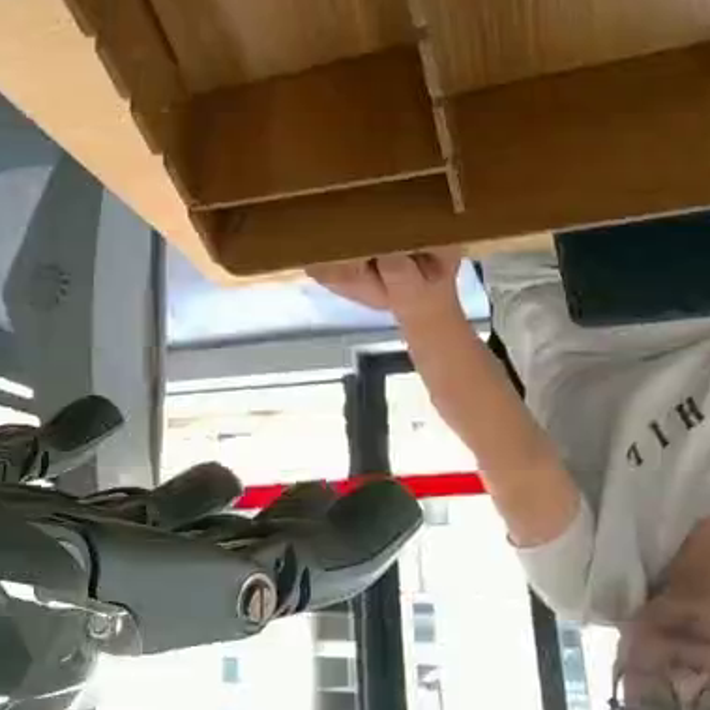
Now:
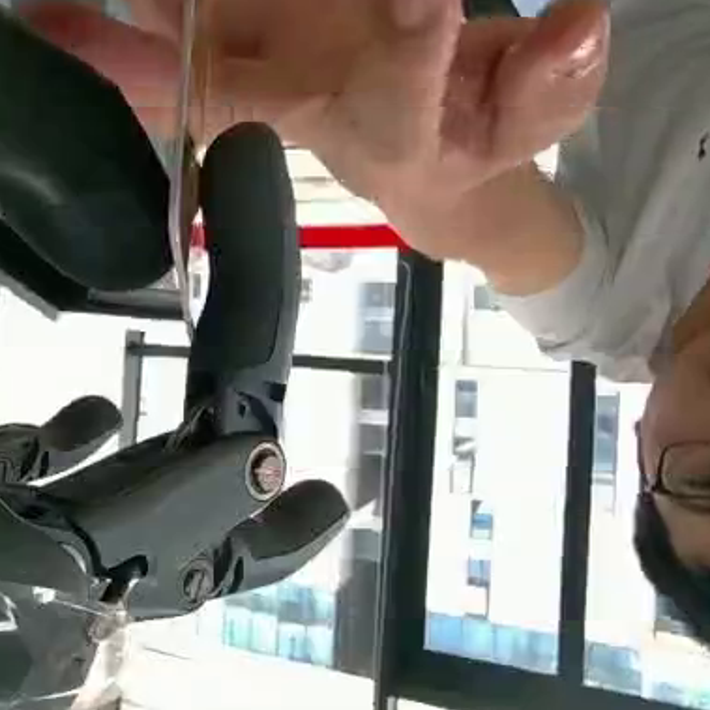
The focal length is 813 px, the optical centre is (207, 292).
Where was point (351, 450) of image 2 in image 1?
[314, 686]
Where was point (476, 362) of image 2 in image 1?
[431, 592]
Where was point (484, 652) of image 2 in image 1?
out of view
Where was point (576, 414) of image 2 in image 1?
[542, 645]
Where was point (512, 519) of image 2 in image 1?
out of view
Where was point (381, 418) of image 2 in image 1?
[345, 650]
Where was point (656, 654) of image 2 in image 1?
out of view
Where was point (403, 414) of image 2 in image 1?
[371, 644]
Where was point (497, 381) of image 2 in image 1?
[458, 604]
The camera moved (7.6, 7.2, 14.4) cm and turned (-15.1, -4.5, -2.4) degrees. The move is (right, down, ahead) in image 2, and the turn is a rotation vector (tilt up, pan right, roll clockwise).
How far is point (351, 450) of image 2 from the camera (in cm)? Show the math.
In image 1: (314, 686)
Lens distortion: small
Corrected for the turn = (314, 686) rotated by (15.1, 4.5, 2.4) degrees = (357, 454)
Shift in x = 357 − 351 = 6 px, too small to triangulate
Depth ≈ 365.3 cm
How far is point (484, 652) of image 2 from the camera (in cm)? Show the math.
In image 1: out of view, so can't triangulate
Depth ≈ 330.5 cm
